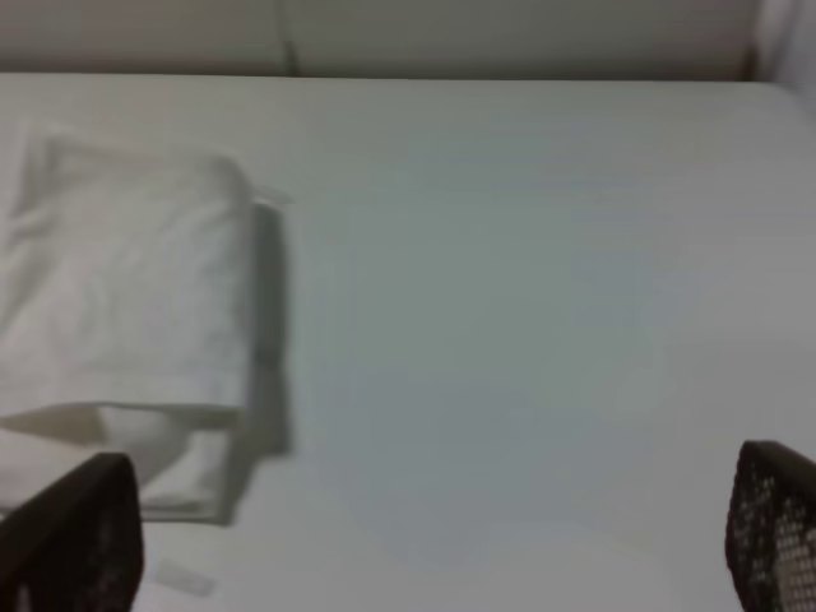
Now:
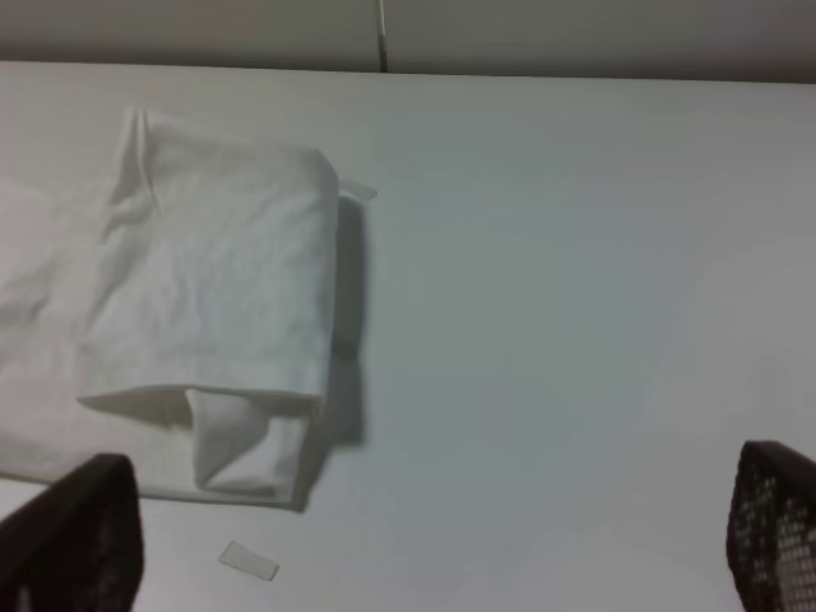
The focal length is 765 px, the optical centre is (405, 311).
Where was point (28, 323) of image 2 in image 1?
out of view
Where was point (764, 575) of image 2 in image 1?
on the gripper
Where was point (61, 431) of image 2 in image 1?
out of view
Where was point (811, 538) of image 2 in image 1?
on the gripper
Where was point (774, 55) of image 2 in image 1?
[605, 68]
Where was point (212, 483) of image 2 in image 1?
hidden
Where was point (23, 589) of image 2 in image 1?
on the gripper
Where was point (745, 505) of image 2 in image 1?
on the gripper
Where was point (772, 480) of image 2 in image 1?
on the gripper
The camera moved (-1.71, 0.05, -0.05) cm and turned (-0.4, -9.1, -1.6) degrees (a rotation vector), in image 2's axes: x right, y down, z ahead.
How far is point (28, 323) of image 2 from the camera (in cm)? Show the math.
In image 1: out of view, so can't triangulate
Depth ≈ 44.2 cm
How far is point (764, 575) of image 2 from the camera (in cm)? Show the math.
In image 1: it moves with the camera, so can't triangulate
Depth ≈ 11.0 cm
